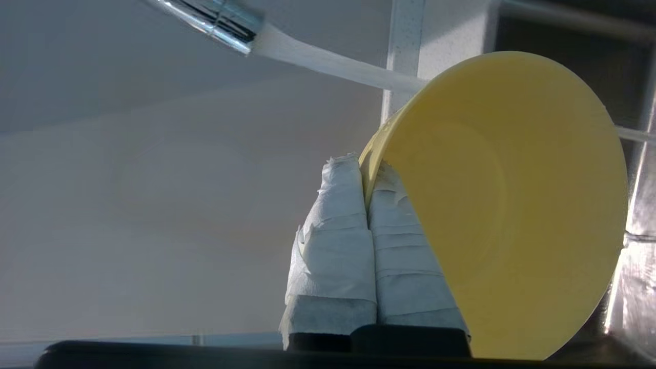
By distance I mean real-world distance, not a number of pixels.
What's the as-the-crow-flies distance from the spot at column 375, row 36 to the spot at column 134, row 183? I get 409 mm.
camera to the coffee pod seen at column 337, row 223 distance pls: I'd need a view that shows the coffee pod, and this one doesn't.
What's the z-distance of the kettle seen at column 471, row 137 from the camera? This image doesn't seem to have a kettle in it.
